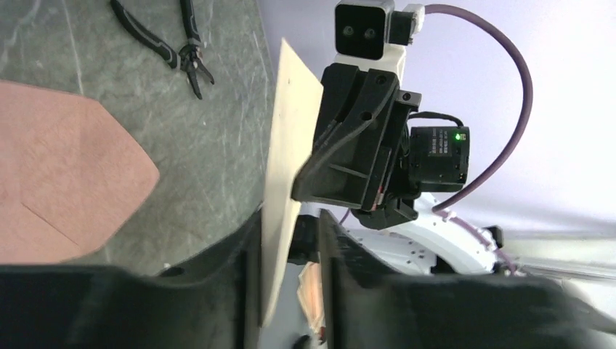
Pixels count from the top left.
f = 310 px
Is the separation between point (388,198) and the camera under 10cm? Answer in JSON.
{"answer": false}
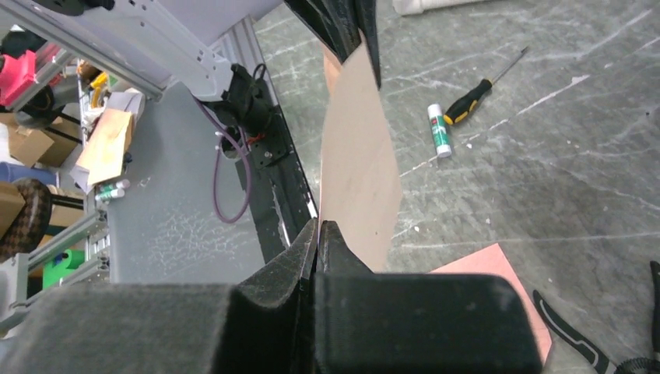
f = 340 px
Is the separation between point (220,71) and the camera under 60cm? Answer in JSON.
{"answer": true}
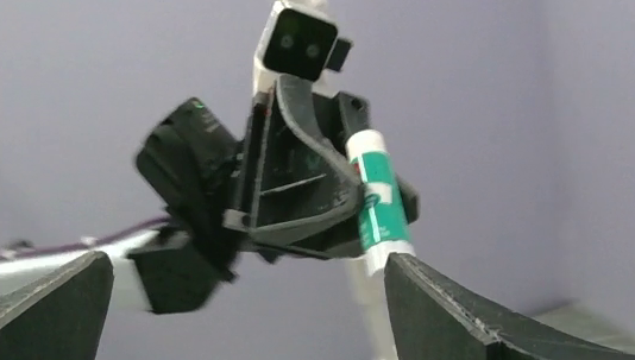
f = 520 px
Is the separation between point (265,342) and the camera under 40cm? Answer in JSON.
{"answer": false}
